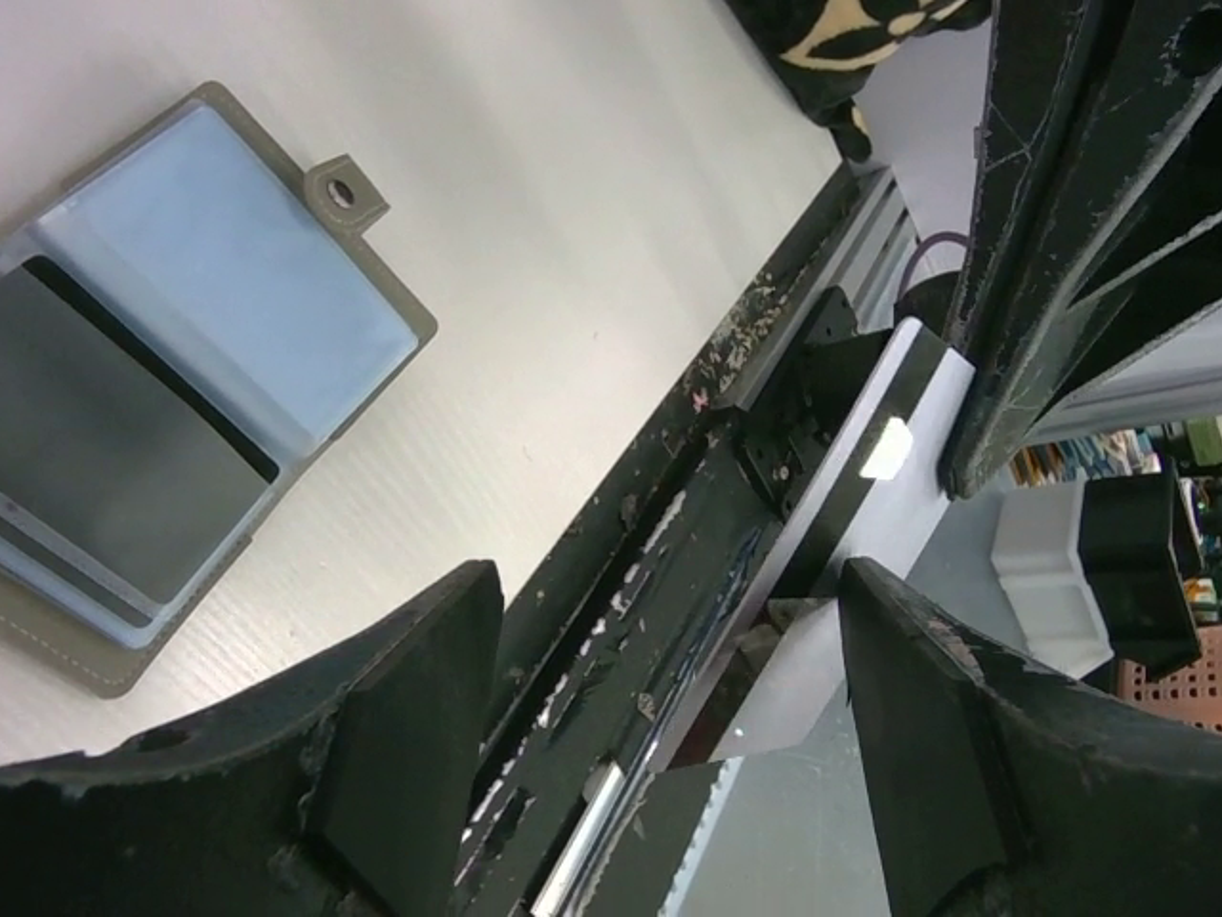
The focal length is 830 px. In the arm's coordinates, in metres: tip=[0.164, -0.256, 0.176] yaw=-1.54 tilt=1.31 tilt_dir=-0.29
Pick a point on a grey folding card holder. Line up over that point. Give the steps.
Grey folding card holder: at (115, 381)
Spot straight below the gripper: (255, 621)
Gap right in the picture ≈ -0.052 m
Gap up in the picture ≈ 0.062 m
Picture right, in the arm's axes = (cos(yaw), sin(yaw)) = (cos(-1.54), sin(-1.54)) = (0.031, -1.000)
Picture up, in the arm's axes = (-sin(yaw), cos(yaw)) = (1.000, 0.031)
Move = gap right * picture right + gap up * picture up = -0.052 * (0.031, -1.000) + 0.062 * (1.000, 0.031) = (0.060, 0.054) m
Target = tip + move = (0.164, -0.256) + (0.060, 0.054) = (0.224, -0.202) m
Length of the move = sqrt(0.060^2 + 0.054^2) = 0.081 m
Already lined up (within 0.02 m)? 0.081 >= 0.02, so no
